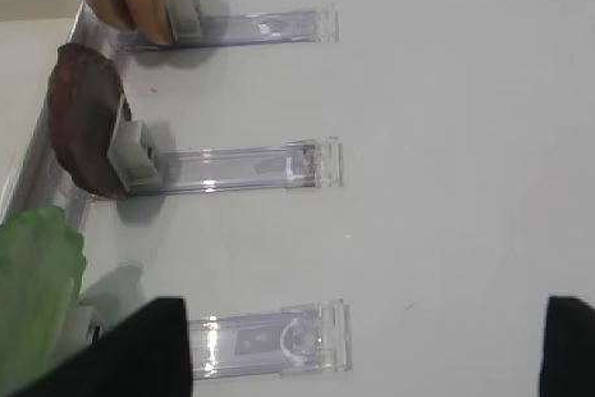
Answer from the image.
Moving straight along its axis, the tool tip reaches the level of the lettuce at (x=21, y=292) after 13.9 centimetres.
Relative to the gripper, the lettuce at (x=21, y=292) is on the left.
